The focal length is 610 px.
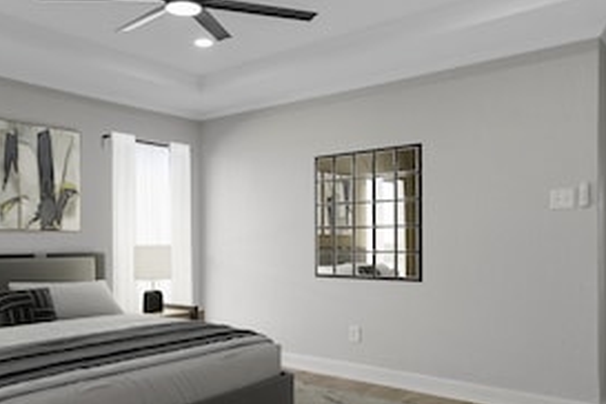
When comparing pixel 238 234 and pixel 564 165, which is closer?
pixel 564 165

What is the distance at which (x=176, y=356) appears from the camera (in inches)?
120

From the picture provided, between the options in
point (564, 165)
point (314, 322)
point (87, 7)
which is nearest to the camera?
point (87, 7)

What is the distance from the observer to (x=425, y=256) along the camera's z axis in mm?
4796

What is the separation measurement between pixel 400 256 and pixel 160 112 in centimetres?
259

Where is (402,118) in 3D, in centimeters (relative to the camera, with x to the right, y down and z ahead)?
(72, -63, 494)

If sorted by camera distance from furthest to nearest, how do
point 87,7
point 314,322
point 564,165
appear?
point 314,322, point 564,165, point 87,7

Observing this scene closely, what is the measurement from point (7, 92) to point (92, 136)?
0.84m

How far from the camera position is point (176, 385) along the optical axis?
289 cm

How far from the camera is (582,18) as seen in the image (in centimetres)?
394

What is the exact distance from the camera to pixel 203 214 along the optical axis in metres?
6.12

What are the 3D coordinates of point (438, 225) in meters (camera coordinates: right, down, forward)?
(0.96, 0.19, 4.75)

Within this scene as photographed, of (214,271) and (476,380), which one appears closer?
(476,380)

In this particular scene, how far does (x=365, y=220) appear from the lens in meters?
5.13

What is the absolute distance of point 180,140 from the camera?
233 inches

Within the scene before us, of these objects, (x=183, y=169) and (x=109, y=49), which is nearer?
(x=109, y=49)

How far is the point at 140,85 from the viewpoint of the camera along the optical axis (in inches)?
194

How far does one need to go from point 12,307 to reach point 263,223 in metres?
2.56

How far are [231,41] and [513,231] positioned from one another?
235 centimetres

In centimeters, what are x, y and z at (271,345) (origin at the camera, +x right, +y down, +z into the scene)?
(-20, 86, 361)

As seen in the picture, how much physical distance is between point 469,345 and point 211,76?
117 inches

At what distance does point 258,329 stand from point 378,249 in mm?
1417

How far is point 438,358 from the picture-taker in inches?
184
